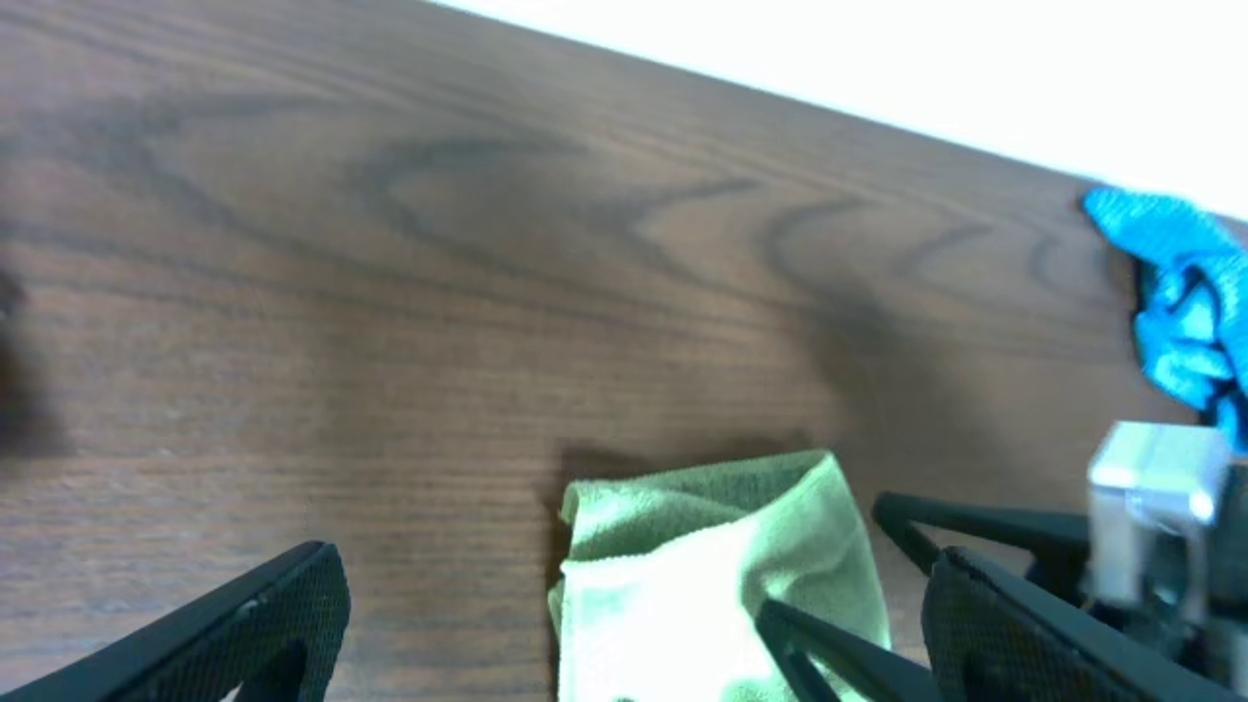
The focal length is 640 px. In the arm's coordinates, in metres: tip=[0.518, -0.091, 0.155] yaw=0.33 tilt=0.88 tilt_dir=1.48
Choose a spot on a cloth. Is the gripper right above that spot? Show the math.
Cloth: at (704, 539)
Spot straight below the gripper: (432, 570)
Error right in the image ≈ 0.090 m
Error up in the image ≈ 0.012 m
Image right, in the arm's axes = (cos(yaw), sin(yaw)) = (cos(0.33), sin(0.33)) = (0.946, 0.324)
Image up, in the arm's axes = (-sin(yaw), cos(yaw)) = (-0.324, 0.946)
Move = error right × image right + error up × image up = 0.090 × (0.946, 0.324) + 0.012 × (-0.324, 0.946) = (0.081, 0.041) m
Target = tip + move = (0.518, -0.091) + (0.081, 0.041) = (0.599, -0.050) m
Distance to move = √(0.081² + 0.041²) = 0.091 m
Lined up (within 0.02 m)? 0.091 ≥ 0.02, so no
